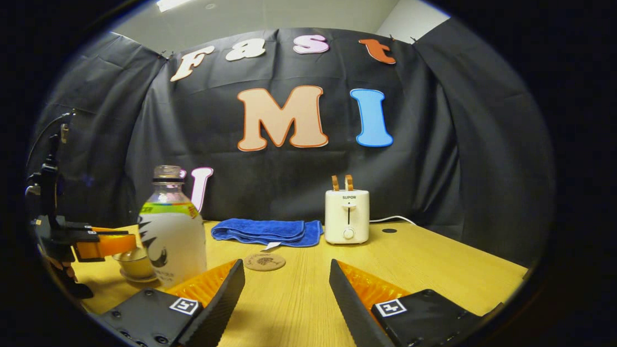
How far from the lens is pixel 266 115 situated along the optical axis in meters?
0.56

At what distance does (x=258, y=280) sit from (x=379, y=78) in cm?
78.2

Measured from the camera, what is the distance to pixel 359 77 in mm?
563

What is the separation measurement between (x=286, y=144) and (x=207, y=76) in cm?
54.9

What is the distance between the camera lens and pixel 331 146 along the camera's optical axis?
566 millimetres

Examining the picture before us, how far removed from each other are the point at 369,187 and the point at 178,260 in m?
0.56

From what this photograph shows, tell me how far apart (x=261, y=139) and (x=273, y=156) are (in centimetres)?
7.4

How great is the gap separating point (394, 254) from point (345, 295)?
265 millimetres

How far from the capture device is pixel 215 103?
1.900 feet

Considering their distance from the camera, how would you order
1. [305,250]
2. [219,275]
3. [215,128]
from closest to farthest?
[219,275]
[305,250]
[215,128]

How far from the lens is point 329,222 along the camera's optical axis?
15.27 inches

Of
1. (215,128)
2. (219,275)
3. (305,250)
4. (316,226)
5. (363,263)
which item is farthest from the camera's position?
(215,128)

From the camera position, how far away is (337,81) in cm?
56.6

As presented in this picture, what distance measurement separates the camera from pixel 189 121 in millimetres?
587

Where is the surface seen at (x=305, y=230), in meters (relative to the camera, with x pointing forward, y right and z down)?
(0.472, -0.007, 0.182)

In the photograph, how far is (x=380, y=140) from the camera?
0.55 m

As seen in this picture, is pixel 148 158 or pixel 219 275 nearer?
pixel 219 275

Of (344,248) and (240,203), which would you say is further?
(240,203)

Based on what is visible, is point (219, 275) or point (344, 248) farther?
point (344, 248)

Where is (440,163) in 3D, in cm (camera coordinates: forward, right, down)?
(52.2, 49.1, -5.2)

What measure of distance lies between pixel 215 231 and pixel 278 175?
0.927 ft

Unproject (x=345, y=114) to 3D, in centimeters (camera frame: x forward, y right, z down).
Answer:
(56.3, 12.8, -22.8)

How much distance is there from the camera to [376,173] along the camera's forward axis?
55.5 cm
